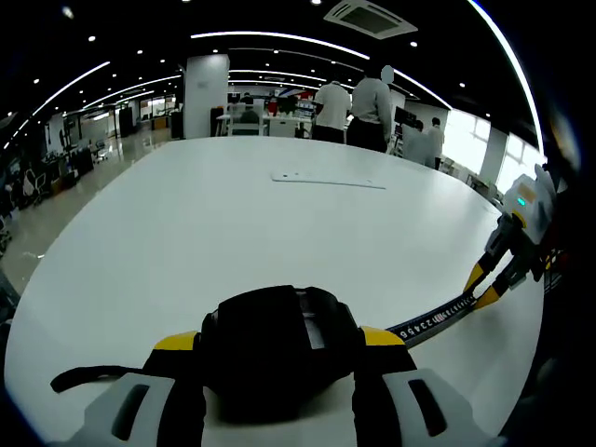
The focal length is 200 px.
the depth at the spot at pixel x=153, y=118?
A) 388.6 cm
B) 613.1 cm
A)

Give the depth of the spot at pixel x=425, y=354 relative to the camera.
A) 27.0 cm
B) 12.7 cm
B)

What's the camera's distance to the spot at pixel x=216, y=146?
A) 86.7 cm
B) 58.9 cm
B)

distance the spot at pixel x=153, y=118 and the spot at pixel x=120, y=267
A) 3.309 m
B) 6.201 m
B)

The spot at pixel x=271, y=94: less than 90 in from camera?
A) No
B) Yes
A)

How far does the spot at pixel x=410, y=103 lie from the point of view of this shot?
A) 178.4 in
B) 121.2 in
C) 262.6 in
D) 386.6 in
A)

